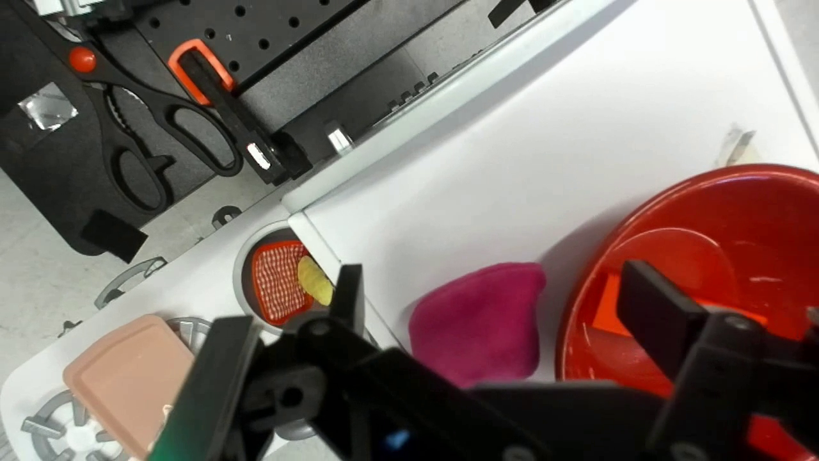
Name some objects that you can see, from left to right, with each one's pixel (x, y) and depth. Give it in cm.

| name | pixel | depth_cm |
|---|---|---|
| black scissors | [99, 73] | 32.0 |
| black orange clamp | [277, 159] | 30.6 |
| red checkered cloth | [279, 294] | 63.6 |
| magenta cloth | [478, 326] | 22.9 |

